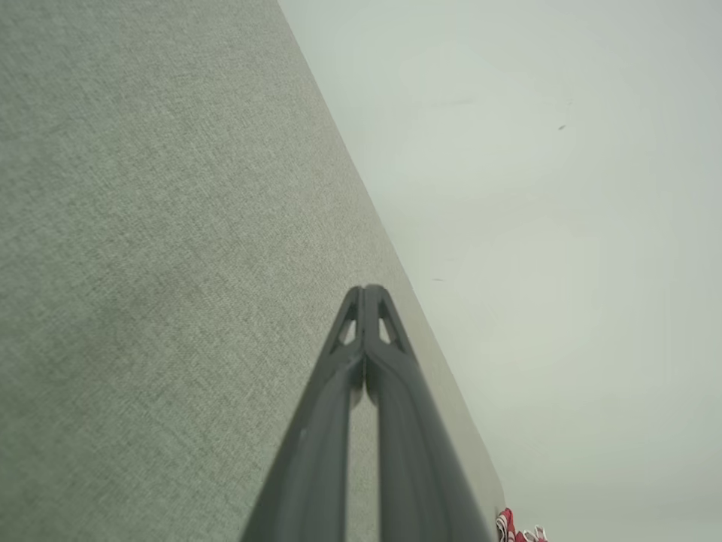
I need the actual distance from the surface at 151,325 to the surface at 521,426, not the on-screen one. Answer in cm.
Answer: 84.2 cm.
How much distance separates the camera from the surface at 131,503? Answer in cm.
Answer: 12.9 cm.
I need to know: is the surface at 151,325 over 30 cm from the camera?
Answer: Nope.
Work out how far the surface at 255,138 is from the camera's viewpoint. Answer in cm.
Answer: 27.8 cm.
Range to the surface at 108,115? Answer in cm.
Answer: 16.6 cm.
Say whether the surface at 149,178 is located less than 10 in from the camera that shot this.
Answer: Yep.
